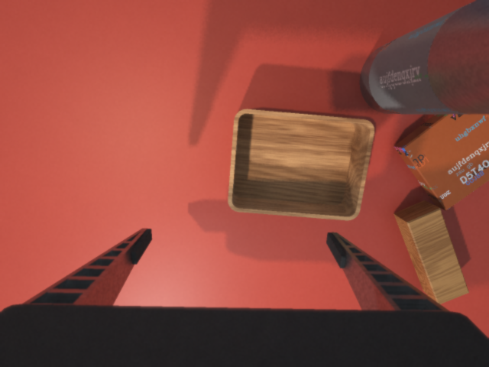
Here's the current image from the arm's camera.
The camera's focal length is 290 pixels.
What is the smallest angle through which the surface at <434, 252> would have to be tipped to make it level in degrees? 0°
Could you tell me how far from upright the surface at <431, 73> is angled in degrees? 1°
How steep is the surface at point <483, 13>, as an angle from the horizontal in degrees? 69°
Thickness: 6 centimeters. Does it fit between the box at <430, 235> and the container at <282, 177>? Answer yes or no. no
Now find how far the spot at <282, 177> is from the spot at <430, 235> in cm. 11 centimeters
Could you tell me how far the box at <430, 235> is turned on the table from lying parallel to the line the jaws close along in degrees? 63°
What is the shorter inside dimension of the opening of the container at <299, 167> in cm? 6 centimeters
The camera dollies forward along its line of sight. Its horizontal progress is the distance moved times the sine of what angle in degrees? 13°
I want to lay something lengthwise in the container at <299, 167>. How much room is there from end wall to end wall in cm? 8 centimeters
